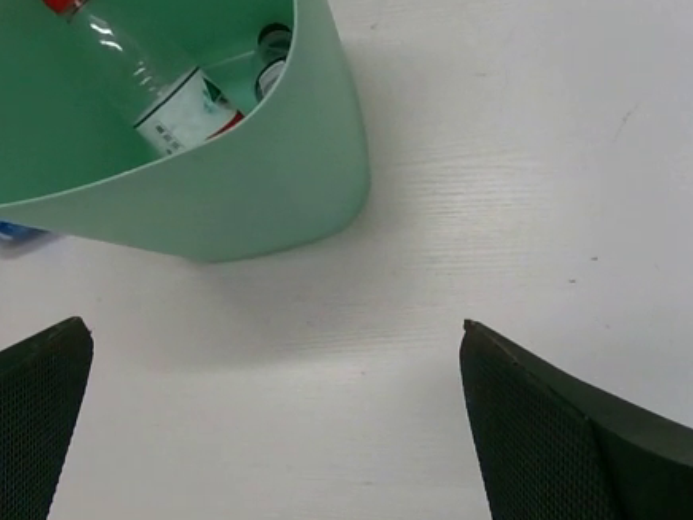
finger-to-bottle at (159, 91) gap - 29.8cm
